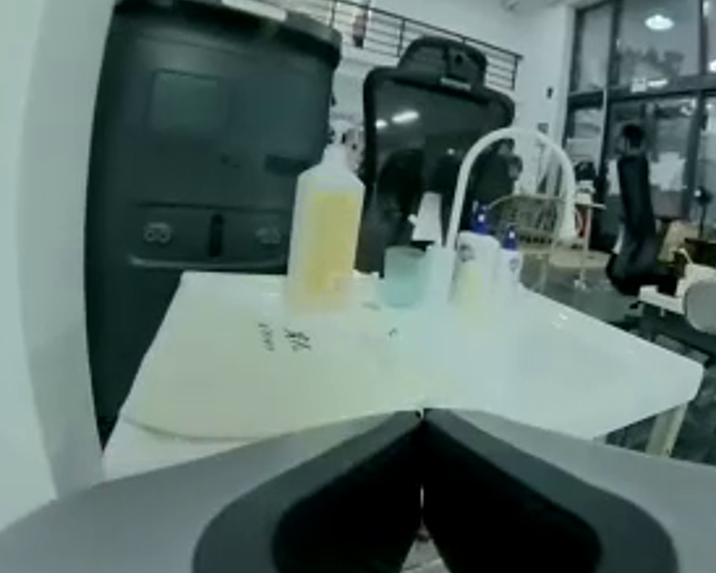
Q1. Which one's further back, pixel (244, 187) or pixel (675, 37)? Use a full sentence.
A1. Comparing pixel (675, 37) and pixel (244, 187), the more distant object is pixel (675, 37).

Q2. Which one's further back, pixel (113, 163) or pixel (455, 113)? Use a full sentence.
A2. Comparing pixel (455, 113) and pixel (113, 163), the more distant object is pixel (455, 113).

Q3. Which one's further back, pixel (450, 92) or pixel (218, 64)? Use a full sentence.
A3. Comparing pixel (218, 64) and pixel (450, 92), the more distant object is pixel (450, 92).

